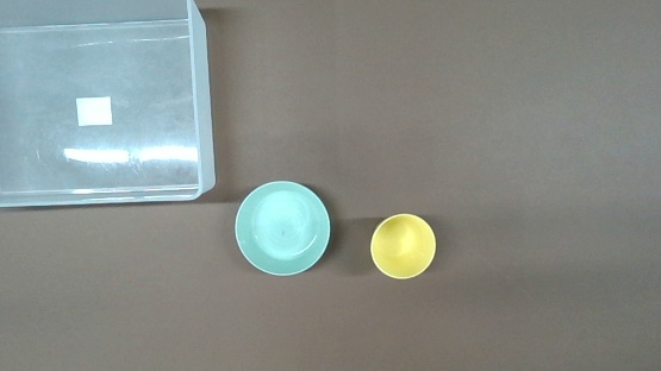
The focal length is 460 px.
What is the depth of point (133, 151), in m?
0.614
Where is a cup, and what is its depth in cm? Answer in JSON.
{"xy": [403, 247], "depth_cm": 60.7}
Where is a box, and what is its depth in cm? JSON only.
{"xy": [200, 100], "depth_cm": 55.4}
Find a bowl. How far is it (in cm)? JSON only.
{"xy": [284, 228], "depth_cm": 62.5}
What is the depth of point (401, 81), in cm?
60.1
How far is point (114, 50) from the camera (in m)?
0.599
